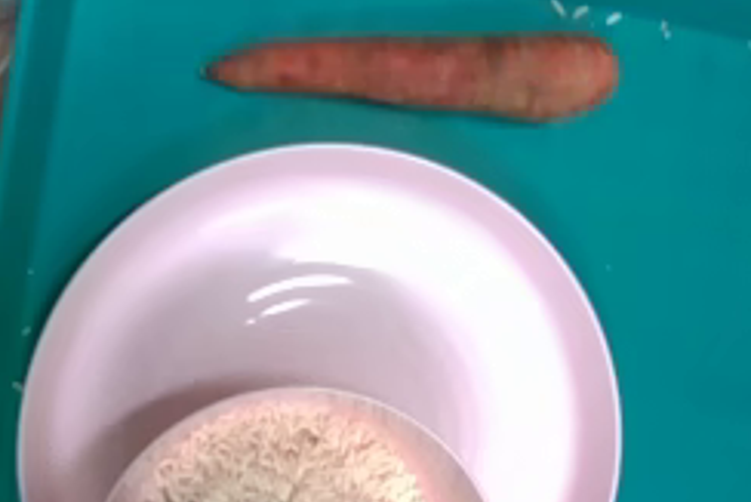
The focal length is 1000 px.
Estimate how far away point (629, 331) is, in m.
0.336
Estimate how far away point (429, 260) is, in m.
0.316
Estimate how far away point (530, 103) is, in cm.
30.2
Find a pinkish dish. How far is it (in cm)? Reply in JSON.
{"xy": [324, 291], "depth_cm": 31.8}
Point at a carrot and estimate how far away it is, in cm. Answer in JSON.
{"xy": [420, 69], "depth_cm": 29.9}
